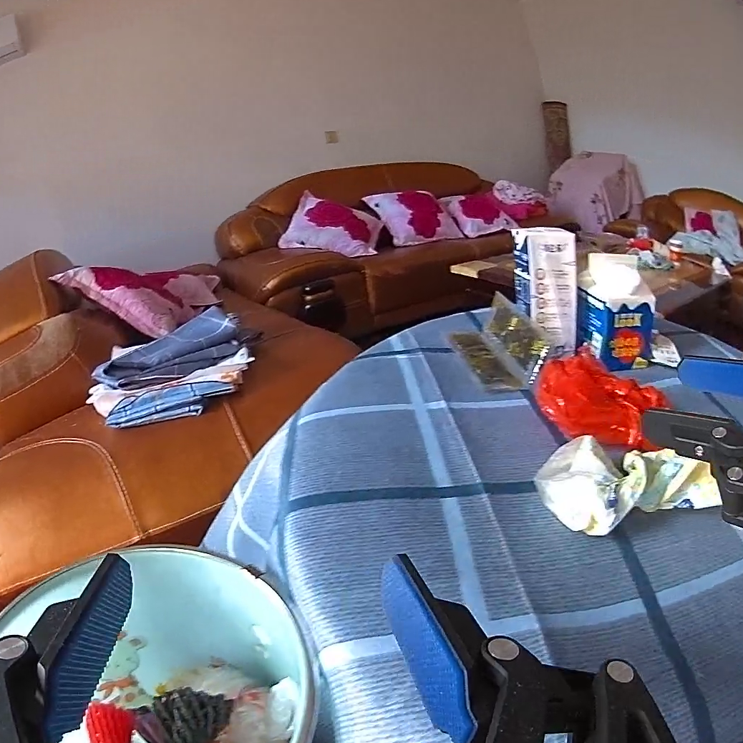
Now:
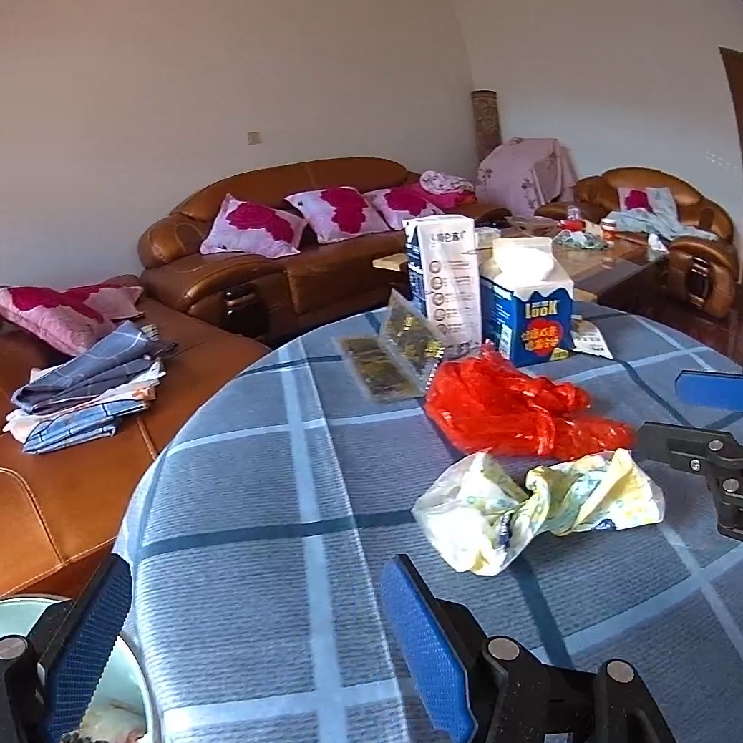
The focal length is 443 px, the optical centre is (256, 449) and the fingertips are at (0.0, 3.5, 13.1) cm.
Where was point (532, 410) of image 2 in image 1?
[624, 406]
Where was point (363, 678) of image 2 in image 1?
[507, 613]
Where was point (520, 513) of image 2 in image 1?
[624, 485]
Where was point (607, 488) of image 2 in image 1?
[687, 472]
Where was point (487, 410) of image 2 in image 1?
[589, 402]
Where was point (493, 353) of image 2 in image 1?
[590, 355]
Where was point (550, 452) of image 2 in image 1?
[638, 443]
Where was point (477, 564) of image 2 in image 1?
[589, 525]
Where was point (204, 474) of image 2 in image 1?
[341, 440]
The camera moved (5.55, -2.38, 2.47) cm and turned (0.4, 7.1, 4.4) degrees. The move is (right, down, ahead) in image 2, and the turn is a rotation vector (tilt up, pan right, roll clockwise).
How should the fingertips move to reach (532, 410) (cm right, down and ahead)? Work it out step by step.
Match in image 1: (624, 406)
Lens distortion: too large to triangulate
Depth by eye ≈ 25.0 cm
Right of the camera ≈ 18.3 cm
Down from the camera ≈ -2.5 cm
From the fingertips = (right, down, depth) − fingertips = (18.3, -2.5, 25.0) − (0.0, 3.5, 13.1) = (18.3, -6.0, 11.9) cm
Between the fingers? no
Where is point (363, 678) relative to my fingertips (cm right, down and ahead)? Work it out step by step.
Match in image 1: (507, 613)
Lens distortion: significant, but it mostly cancels in the depth
With the camera's turn undone = (507, 613) rotated by (-0.4, -7.1, -4.4) degrees = (450, 590)
Disparity in y = 590 − 678 = -88 px
Pixels from centre = 590 − 449 = 141 px
Depth = (focal length × move down − pixels from centre × move ahead) / disparity = (443 × (-2.38) − 141 × 2.47) / (-88) = (-1054.34 − 348.27) / (-88) = -1402.61 / (-88) = 15.9 cm
Right of the camera ≈ 4.4 cm
Down from the camera ≈ 9.3 cm
From the fingertips = (right, down, depth) − fingertips = (4.4, 9.3, 15.9) − (0.0, 3.5, 13.1) = (4.4, 5.8, 2.8) cm
Between the fingers? no
